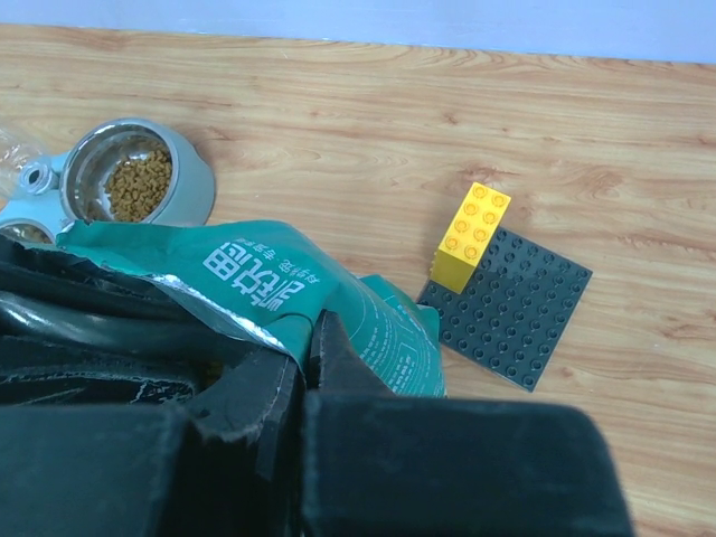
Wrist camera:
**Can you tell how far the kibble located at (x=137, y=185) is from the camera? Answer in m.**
About 0.524 metres

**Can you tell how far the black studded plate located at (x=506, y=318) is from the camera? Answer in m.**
About 0.447 metres

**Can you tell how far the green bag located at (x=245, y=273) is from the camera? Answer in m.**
About 0.149 metres

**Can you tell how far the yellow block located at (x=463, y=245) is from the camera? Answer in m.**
About 0.369 metres

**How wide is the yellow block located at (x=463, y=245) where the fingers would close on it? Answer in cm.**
About 3.1 centimetres

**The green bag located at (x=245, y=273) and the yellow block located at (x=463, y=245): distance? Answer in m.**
About 0.258 metres

